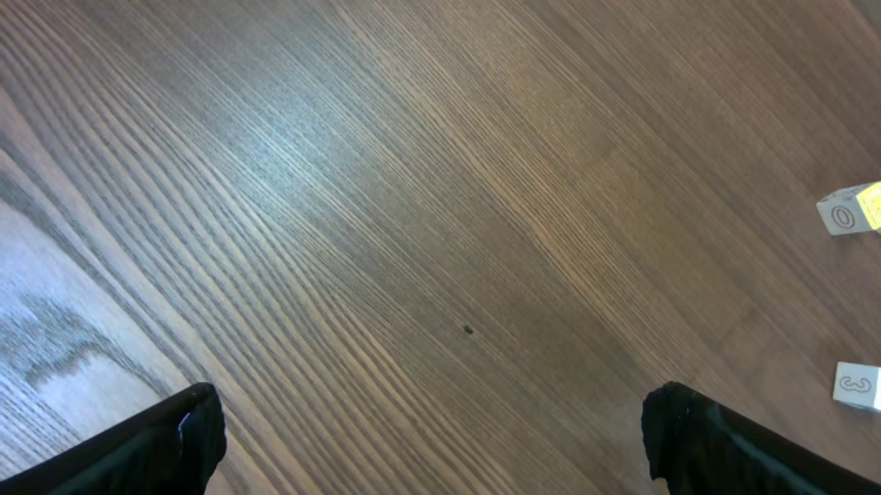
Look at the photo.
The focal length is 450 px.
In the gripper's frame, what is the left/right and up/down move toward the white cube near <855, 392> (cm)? 31.1 centimetres to the right and 17.1 centimetres down.
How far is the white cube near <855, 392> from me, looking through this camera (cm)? About 33.2 centimetres.
